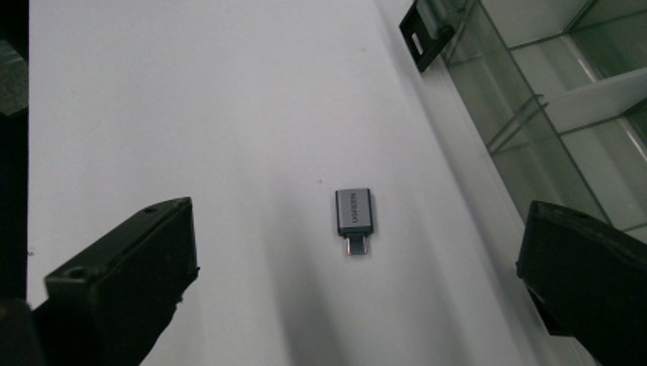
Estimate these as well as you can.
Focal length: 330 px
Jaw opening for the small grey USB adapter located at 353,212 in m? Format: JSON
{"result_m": 0.013}

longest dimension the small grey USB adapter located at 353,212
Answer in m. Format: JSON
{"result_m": 0.026}

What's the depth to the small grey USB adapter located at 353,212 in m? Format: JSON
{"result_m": 0.134}

